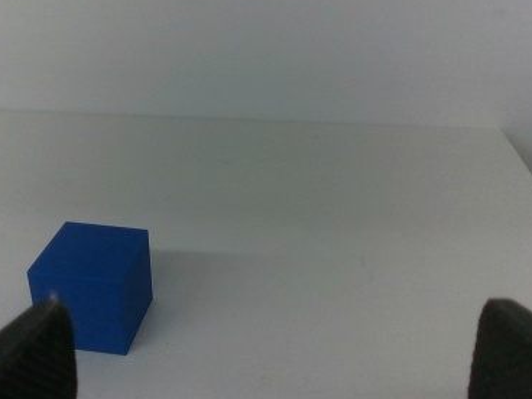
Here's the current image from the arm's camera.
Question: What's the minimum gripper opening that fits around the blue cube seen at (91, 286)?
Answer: I'd say 74 millimeters.

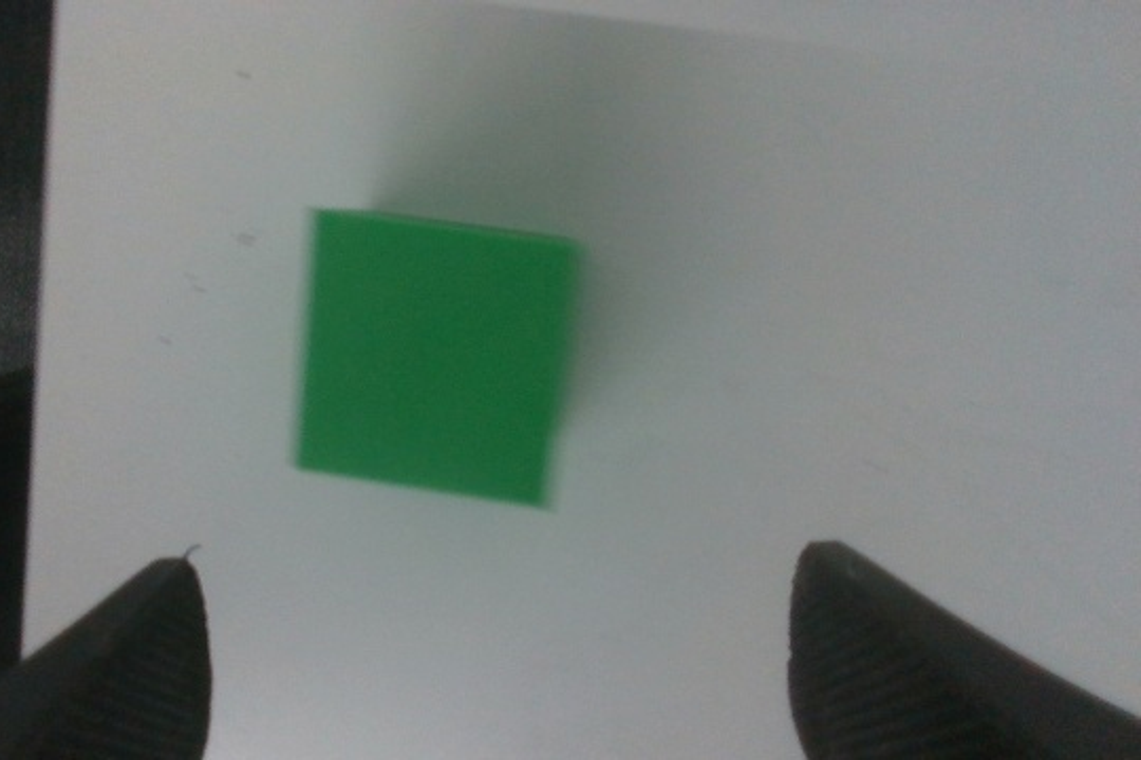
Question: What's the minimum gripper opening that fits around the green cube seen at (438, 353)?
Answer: I'd say 52 millimeters.

